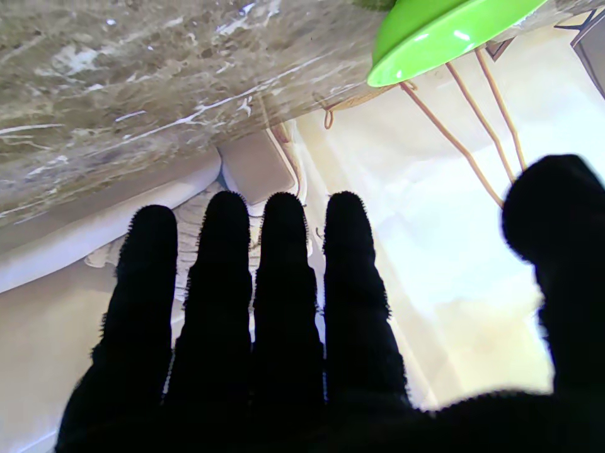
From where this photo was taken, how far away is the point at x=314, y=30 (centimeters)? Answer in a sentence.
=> The point at x=314, y=30 has a depth from the camera of 26.9 centimeters.
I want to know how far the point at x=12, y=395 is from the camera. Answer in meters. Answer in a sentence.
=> Along the camera's viewing axis, the point at x=12, y=395 is 0.389 meters out.
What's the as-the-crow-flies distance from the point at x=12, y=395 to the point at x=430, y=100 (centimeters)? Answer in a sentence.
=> The straight-line distance between the point at x=12, y=395 and the point at x=430, y=100 is 79.3 centimeters.
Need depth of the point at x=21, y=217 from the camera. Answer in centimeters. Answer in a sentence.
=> The range from the camera to the point at x=21, y=217 is 41.0 centimeters.
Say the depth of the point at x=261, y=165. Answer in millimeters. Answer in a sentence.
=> From the lens, the point at x=261, y=165 is about 531 millimeters away.
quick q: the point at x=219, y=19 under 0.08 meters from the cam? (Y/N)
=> N.
